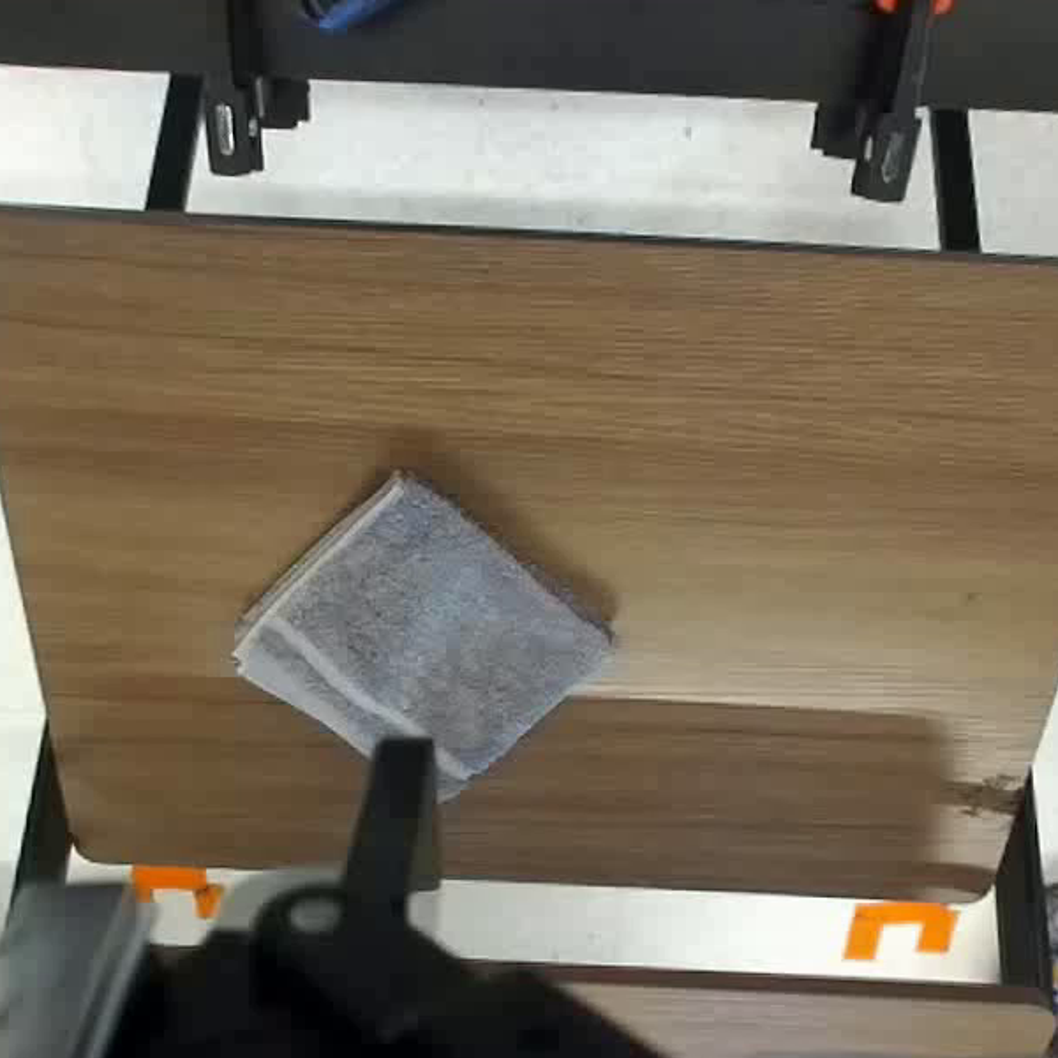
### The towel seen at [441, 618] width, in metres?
0.166

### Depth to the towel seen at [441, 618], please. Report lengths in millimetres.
725

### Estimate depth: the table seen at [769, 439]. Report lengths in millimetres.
693

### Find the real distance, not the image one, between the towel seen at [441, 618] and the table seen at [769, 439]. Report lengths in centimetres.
20.5

